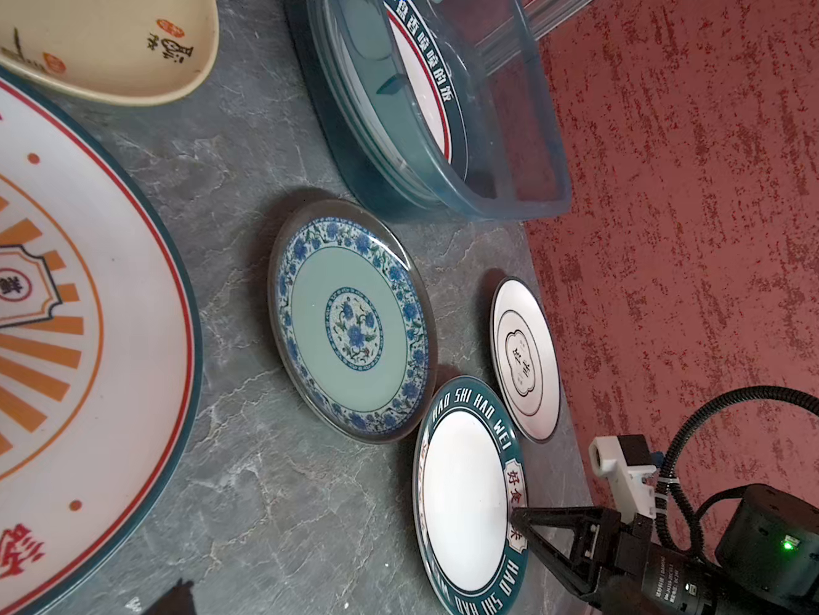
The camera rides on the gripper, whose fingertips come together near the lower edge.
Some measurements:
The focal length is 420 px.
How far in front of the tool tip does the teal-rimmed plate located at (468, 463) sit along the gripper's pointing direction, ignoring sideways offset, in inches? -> 8.9
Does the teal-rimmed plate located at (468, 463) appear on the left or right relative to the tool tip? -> right
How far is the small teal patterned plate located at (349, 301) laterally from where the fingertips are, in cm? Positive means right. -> -3.1
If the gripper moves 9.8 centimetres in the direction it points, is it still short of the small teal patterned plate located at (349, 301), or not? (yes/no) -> yes
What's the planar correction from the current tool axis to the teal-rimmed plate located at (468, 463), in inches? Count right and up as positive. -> (2.5, -5.7)
